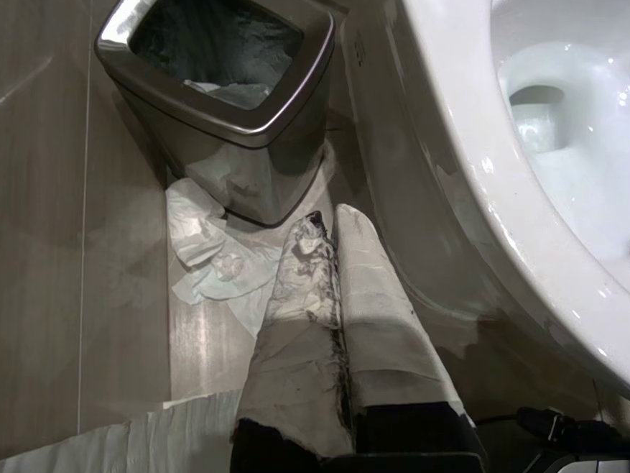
Query: Given the chrome-rimmed waste bin seen at [226, 108] and the toilet bowl seen at [542, 245], return the one closer to the camera.
Result: toilet bowl
Query: How far apart are the toilet bowl seen at [542, 245] and the chrome-rimmed waste bin seen at [226, 108] in real space, point to point? [m] Just the number.
Result: 0.330
Query: Tell me how far it is between the surface at [69, 363] and the surface at [97, 180]. [m] Just the number.
Result: 0.209
Query: camera to the surface at [69, 363] distance pls
[m] Just the number.
Result: 0.410
Query: Is the surface at [97, 180] farther from the camera than the surface at [350, 93], or is it the other way around?
Result: surface at [350, 93]
Query: I need to know which is nearer the camera, the surface at [498, 141] or the surface at [522, 351].
Result: surface at [498, 141]
Query: Is the surface at [182, 166] less than 1 m from the camera? Answer yes or no.
Result: yes
Query: Checking: how far is the surface at [386, 190] from my camera right now? [m] Just the number.
Result: 0.768
